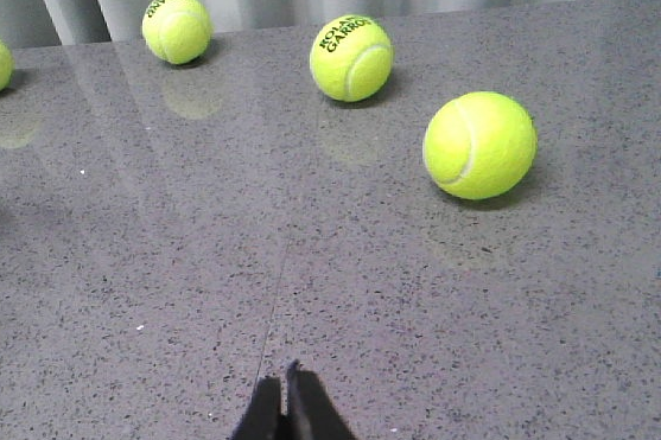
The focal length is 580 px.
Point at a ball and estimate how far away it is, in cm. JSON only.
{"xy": [480, 139], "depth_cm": 34.7}
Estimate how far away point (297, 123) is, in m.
0.491
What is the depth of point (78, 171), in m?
0.490
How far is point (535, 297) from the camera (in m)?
0.323
